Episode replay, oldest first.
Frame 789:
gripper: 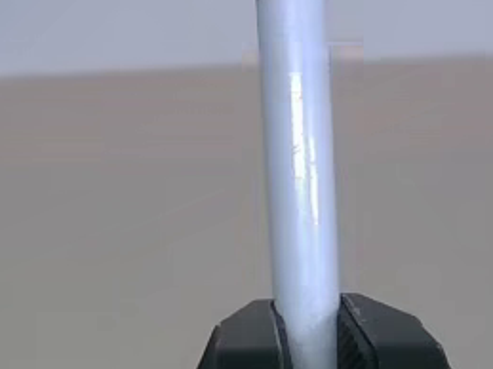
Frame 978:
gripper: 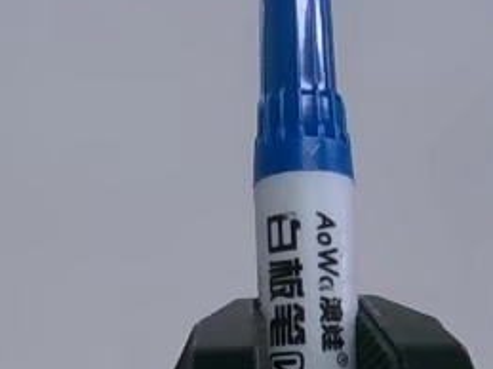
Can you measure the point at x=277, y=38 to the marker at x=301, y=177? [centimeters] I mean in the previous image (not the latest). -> 2.0cm
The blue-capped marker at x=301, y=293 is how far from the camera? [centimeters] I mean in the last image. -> 9.0cm
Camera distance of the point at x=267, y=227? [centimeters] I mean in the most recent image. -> 9.6cm
